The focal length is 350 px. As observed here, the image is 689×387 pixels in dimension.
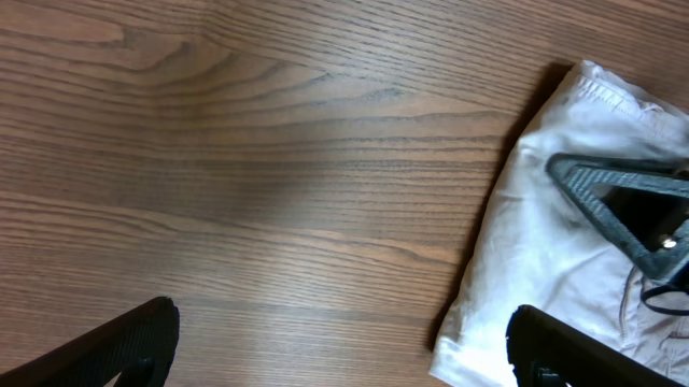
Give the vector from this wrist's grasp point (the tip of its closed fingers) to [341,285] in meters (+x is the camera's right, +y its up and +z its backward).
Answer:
(-0.002, -0.045, -0.205)

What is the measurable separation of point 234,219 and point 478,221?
0.202m

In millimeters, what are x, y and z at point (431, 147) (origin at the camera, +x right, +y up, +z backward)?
(67, 36, -272)

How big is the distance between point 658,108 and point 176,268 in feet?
1.255

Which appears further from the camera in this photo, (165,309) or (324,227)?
(324,227)

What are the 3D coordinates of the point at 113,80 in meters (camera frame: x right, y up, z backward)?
(-0.151, 0.075, -0.226)

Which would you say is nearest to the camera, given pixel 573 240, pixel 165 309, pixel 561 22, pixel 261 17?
pixel 165 309

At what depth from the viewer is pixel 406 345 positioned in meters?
0.331

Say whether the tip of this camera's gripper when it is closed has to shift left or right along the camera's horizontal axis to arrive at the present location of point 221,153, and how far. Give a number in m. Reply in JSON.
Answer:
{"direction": "left", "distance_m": 0.088}

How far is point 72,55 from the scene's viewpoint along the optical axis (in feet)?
0.716

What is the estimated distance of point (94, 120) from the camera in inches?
9.12

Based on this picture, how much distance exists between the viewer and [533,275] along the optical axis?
0.282 meters

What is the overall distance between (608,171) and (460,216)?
0.109m

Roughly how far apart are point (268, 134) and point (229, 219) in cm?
7.2

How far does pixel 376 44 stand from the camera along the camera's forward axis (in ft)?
0.796

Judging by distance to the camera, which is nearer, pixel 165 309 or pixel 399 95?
pixel 165 309

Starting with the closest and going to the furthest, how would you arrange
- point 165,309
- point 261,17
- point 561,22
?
point 165,309
point 261,17
point 561,22

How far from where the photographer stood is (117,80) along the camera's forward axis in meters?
0.226

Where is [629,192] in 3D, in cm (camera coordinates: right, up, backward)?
(21.1, 0.1, -25.8)

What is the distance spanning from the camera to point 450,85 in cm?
25.9

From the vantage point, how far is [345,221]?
282 millimetres

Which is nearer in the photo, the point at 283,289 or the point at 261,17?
the point at 261,17

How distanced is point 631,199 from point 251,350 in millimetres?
329

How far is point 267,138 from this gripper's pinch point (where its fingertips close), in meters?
0.182

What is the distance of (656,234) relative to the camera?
210mm

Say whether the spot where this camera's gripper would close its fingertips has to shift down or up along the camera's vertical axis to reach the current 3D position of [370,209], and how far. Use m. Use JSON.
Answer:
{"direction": "up", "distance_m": 0.022}

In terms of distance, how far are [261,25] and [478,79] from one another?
160 mm
